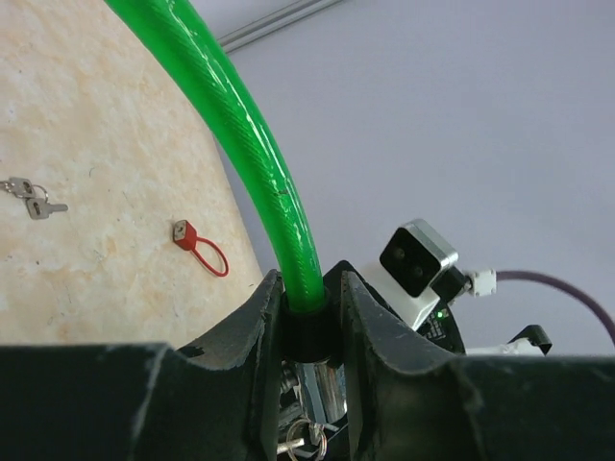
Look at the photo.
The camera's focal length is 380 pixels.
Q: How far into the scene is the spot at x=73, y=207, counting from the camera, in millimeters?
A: The spot at x=73, y=207 sits about 361 mm away.
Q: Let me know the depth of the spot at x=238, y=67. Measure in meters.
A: Roughly 0.858 m.
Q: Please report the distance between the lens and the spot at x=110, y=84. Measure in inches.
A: Close to 19.7 in.
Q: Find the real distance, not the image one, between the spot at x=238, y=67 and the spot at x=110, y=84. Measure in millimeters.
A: It's about 412 mm.
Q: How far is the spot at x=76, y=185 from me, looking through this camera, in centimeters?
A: About 37.5 cm.
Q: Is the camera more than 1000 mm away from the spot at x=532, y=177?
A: Nope.
